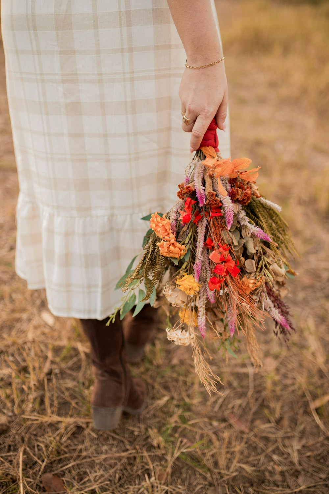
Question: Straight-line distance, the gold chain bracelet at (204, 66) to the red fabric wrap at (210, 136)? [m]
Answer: 0.114

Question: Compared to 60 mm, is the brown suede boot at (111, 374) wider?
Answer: yes

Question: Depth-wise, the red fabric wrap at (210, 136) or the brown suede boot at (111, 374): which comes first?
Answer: red fabric wrap

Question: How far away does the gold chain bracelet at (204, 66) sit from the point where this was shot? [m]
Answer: 0.658

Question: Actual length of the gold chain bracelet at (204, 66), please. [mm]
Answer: 62

